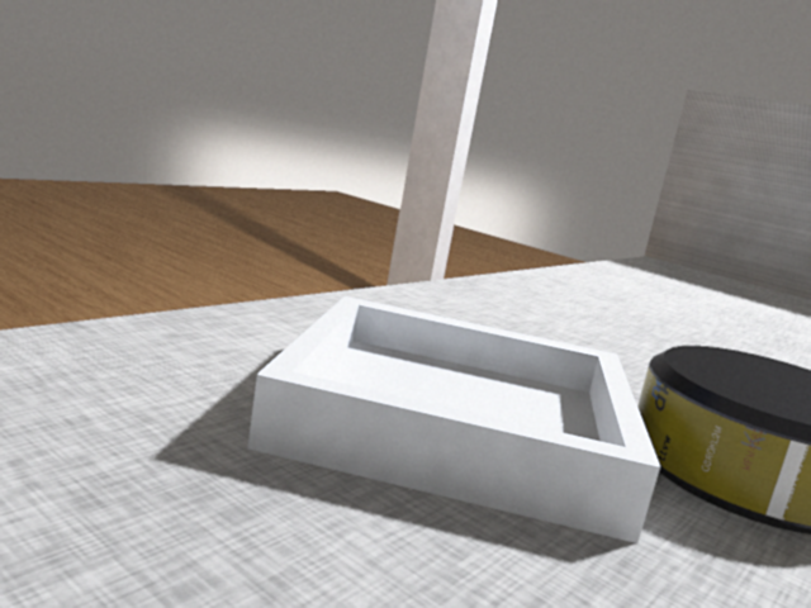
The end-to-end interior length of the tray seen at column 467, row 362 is 98 mm.
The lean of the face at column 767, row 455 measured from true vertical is 0 degrees.
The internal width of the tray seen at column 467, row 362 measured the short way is 88 mm.
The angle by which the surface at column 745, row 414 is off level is 46 degrees.
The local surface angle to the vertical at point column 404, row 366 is 90 degrees.
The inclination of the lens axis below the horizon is 15 degrees.
